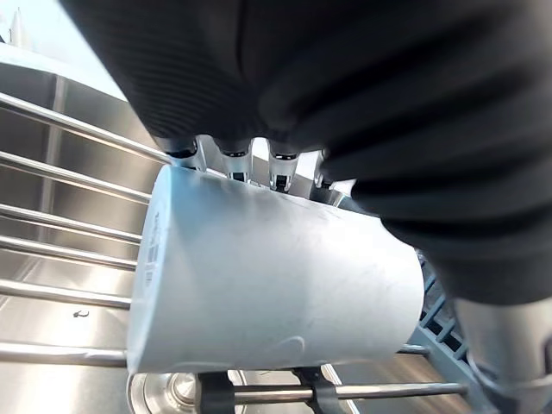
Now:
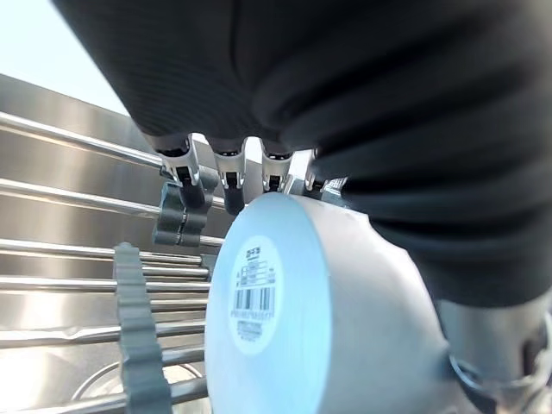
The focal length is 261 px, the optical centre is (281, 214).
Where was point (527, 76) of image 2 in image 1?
on the gripper
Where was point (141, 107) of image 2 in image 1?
on the gripper
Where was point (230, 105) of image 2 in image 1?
on the gripper
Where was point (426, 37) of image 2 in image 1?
on the gripper
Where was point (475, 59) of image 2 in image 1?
on the gripper
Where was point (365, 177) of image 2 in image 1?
on the gripper
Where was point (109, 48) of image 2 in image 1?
on the gripper
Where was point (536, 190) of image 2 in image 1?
on the gripper
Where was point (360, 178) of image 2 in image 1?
on the gripper
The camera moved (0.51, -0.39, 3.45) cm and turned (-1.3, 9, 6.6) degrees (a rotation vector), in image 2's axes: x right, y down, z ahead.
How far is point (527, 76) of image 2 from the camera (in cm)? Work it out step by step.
In image 1: it moves with the camera, so can't triangulate
Estimated depth ≈ 4.5 cm
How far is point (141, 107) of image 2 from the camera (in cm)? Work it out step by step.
In image 1: it moves with the camera, so can't triangulate
Estimated depth ≈ 7.6 cm
